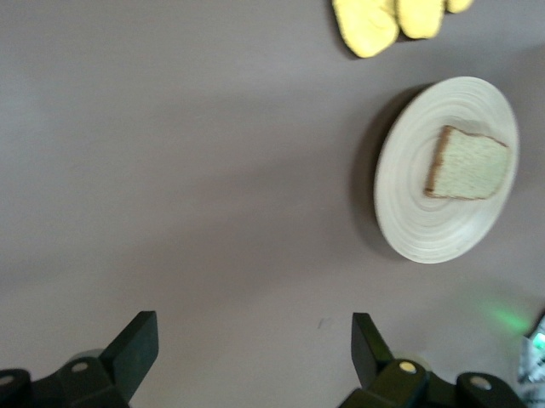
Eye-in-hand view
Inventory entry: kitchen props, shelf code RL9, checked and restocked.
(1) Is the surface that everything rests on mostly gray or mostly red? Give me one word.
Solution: Gray
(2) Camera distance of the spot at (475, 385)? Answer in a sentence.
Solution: From the lens, the spot at (475, 385) is about 95 millimeters away.
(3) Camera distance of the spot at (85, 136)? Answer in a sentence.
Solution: From the viewpoint of this photo, the spot at (85, 136) is 348 millimeters away.
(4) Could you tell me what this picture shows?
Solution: A robot's black gripper fingers reach in from the bottom edge over a plain surface, with a slice of bread on a round plate to the right and something yellow at the top.
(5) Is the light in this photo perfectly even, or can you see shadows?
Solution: It isn't perfectly even, as soft shadows are visible, including a dark one beside the plate.
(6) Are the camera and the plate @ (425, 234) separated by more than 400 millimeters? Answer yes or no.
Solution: Yes.
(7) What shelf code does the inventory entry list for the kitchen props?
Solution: The shelf code listed is RL9.
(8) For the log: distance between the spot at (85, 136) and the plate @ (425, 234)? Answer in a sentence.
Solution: Between the spot at (85, 136) and the plate @ (425, 234), the distance is 525 millimeters.
